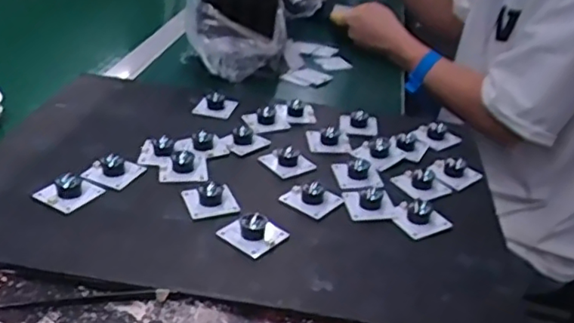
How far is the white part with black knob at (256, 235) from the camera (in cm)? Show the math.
Edges: (216, 232), (289, 236)
Real size: about 6.0 cm
Size in pixels = sqrt((289 - 216)^2 + (236 - 232)^2) = 73 px
Focal length: about 590 px
Depth = focal length * real size / size in pixels = 590 * 6.0 / 73 = 48.5 cm
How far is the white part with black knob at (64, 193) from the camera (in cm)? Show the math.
Edges: (32, 196), (105, 190)
Real size: about 6.4 cm
Size in pixels = sqrt((105 - 32)^2 + (196 - 190)^2) = 73 px
Depth = focal length * real size / size in pixels = 590 * 6.4 / 73 = 51.7 cm
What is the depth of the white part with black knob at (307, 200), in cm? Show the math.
Edges: (278, 198), (343, 202)
Real size: about 5.8 cm
Size in pixels = sqrt((343 - 278)^2 + (202 - 198)^2) = 65 px
Depth = focal length * real size / size in pixels = 590 * 5.8 / 65 = 52.6 cm
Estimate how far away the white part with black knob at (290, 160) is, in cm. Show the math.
Edges: (257, 158), (316, 168)
Real size: about 5.9 cm
Size in pixels = sqrt((316 - 257)^2 + (168 - 158)^2) = 60 px
Depth = focal length * real size / size in pixels = 590 * 5.9 / 60 = 58.0 cm
